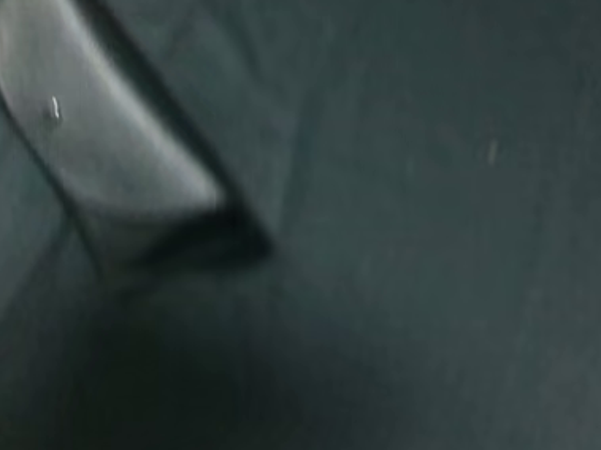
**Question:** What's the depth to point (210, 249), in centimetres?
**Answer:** 44.1 cm.

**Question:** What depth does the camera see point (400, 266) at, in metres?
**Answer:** 0.433 m.

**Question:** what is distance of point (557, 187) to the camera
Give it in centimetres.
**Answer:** 44.6 cm.

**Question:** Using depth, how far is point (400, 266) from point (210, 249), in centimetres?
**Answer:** 8.8 cm.

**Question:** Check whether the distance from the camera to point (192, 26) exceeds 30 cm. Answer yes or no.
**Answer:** Yes.

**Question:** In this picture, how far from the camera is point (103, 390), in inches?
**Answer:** 16.5 in.

